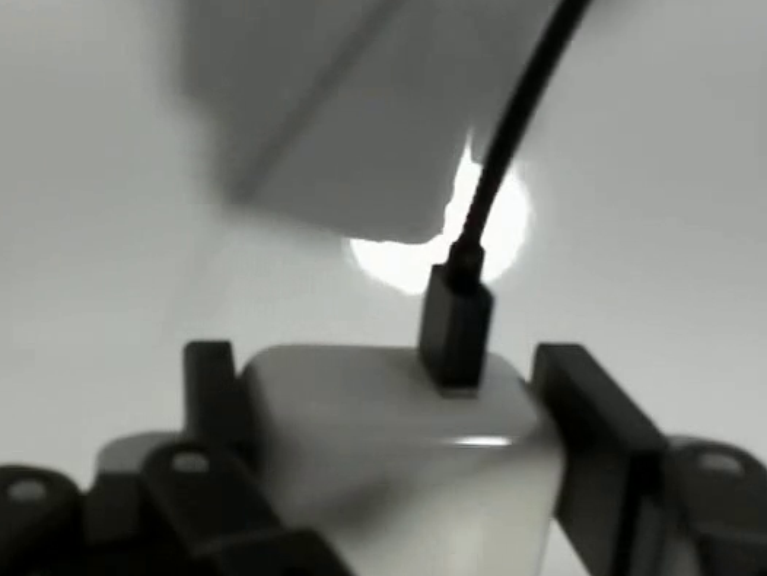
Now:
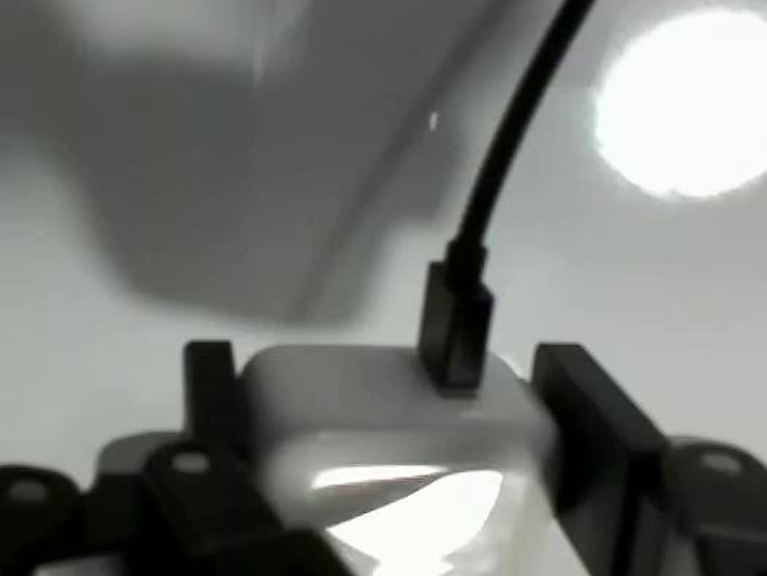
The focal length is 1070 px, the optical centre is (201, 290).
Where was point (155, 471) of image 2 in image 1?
on the gripper
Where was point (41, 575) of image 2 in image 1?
on the gripper
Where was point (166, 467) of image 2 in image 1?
on the gripper
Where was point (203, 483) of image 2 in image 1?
on the gripper
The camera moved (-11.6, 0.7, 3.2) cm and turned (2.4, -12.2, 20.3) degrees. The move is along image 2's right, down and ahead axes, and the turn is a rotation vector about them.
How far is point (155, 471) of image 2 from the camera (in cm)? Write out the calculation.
Same point in image 1: it moves with the camera, so can't triangulate
Depth by eye ~ 12.3 cm
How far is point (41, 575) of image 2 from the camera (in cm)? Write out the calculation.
Same point in image 1: it moves with the camera, so can't triangulate
Depth by eye ~ 11.0 cm
